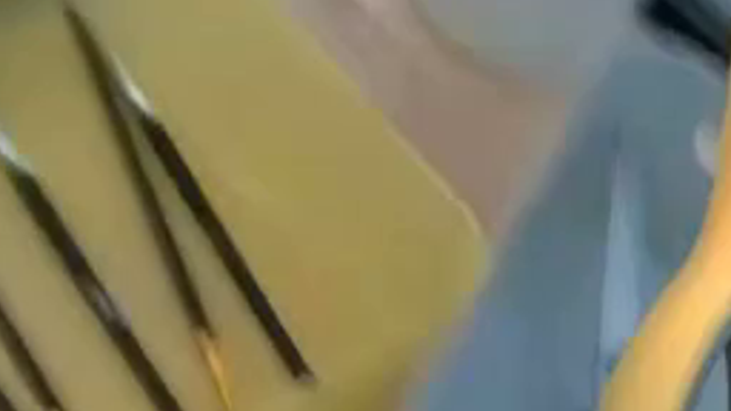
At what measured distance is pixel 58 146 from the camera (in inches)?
12.31

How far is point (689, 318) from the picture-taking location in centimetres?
10.4

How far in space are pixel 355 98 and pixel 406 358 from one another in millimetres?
75

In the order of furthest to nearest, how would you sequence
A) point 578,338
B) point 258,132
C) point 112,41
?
1. point 112,41
2. point 258,132
3. point 578,338

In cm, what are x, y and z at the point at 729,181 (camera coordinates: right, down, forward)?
(4.8, -0.3, 11.8)

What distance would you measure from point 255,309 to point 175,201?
0.046m

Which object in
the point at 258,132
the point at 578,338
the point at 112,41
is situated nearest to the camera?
the point at 578,338

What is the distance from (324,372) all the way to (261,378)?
0.018 m

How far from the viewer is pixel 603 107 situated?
10.92 inches

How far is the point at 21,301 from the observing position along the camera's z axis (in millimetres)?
277

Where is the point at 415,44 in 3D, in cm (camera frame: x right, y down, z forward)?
(2.2, -6.4, 38.3)

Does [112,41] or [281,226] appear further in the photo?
[112,41]

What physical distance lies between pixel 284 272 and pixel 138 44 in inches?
3.76

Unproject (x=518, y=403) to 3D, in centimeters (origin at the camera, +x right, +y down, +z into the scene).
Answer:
(4.2, 5.5, 25.0)

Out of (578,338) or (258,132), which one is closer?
(578,338)

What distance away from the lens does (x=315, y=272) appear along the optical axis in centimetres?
29.4

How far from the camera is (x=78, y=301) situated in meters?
0.281

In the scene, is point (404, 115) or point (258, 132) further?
point (404, 115)

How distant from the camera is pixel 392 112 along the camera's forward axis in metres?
0.357

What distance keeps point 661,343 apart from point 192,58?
226 millimetres

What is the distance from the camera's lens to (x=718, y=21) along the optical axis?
413 millimetres

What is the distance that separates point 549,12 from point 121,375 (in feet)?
0.624

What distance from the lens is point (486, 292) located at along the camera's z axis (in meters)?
0.238
